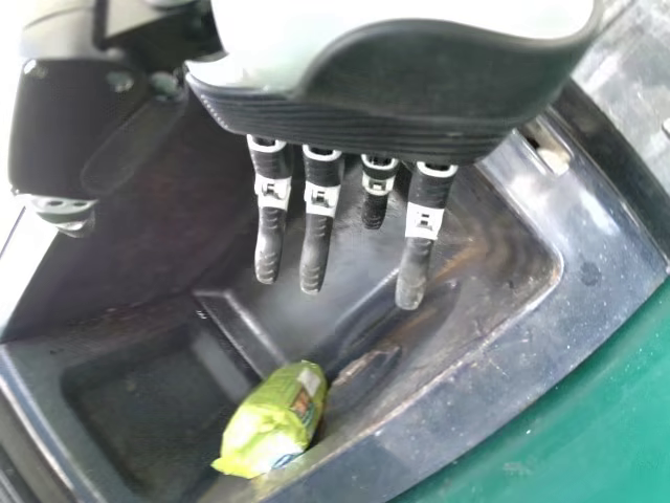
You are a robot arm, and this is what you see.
what depth is the point at 454,375 at
I need it in centimetres. Leave out the unit.
14.4

How far is the point at 416,466 from me, looking through this camera in centimetres? Leave out the unit.
14.5

Length of the straight line joining the point at 416,466 and the point at 571,415 in centimetres? Leave out the unit.
7.0

How far back from the lens is the point at 571,415 in centimetres? Leave out the unit.
13.1

